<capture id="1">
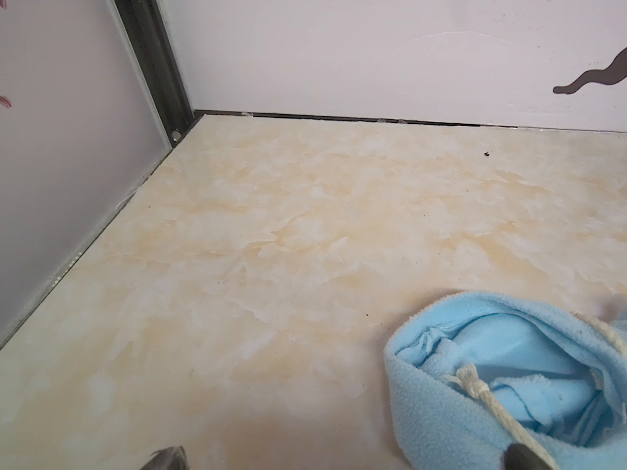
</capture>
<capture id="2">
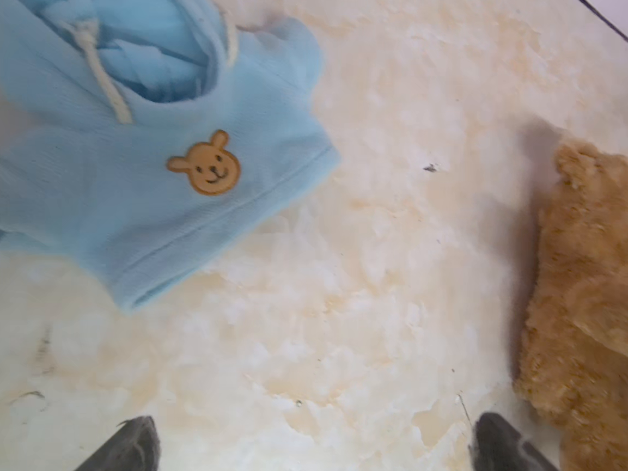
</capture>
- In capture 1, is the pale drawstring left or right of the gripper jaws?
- right
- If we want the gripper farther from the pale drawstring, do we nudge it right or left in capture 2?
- right
